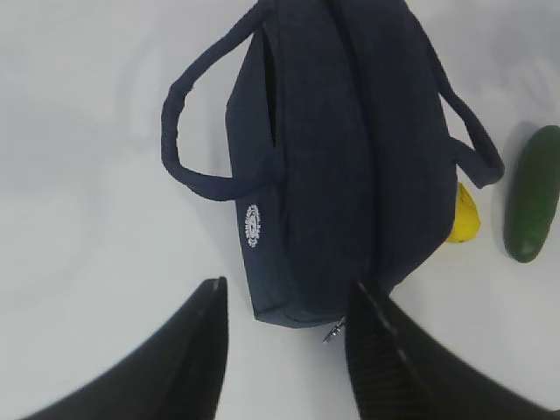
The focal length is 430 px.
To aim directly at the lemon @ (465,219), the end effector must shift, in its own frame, down.
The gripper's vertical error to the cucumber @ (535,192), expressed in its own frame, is 0.08 m down.
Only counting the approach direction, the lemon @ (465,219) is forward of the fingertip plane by 0.27 m.
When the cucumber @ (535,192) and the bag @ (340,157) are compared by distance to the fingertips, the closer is the bag.
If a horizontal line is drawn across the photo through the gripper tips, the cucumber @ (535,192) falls above it.
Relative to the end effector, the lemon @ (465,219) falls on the right.
